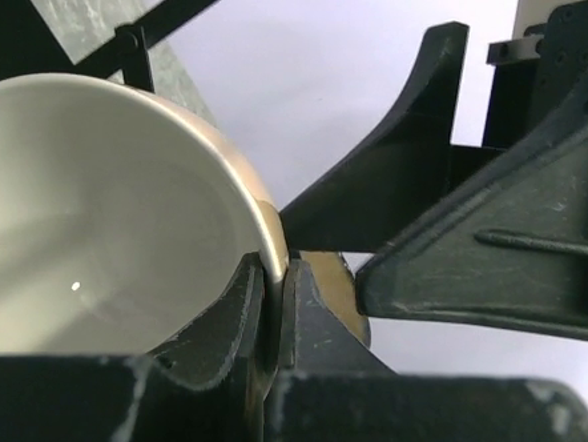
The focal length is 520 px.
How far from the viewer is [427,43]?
22.3cm

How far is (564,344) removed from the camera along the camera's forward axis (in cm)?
61.4

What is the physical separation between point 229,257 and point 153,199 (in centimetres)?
3.1

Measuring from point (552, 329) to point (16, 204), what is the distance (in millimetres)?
160

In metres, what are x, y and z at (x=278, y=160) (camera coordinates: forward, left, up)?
(0.583, 0.017, 0.068)

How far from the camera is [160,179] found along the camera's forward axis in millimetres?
166

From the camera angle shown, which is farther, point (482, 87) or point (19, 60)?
point (482, 87)

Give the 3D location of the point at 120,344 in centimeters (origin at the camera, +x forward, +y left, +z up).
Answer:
(18.4, 6.1, -4.3)

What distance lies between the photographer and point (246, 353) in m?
0.081

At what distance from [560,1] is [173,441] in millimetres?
207

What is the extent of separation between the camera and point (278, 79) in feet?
1.825

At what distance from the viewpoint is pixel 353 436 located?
0.031m

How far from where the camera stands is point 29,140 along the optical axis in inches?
5.89

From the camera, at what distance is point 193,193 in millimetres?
167

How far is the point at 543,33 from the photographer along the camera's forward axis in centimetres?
18.3

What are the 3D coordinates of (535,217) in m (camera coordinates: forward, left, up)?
(0.138, -0.065, 0.001)

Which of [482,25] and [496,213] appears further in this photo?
[482,25]

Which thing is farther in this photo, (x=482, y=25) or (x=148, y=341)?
(x=482, y=25)

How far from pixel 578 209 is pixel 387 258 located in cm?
5.9

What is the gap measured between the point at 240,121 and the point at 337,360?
516mm

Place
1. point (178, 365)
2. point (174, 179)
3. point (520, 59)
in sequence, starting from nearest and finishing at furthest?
point (178, 365) < point (174, 179) < point (520, 59)

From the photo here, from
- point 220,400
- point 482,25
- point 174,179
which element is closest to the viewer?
point 220,400

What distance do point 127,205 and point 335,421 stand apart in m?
0.154
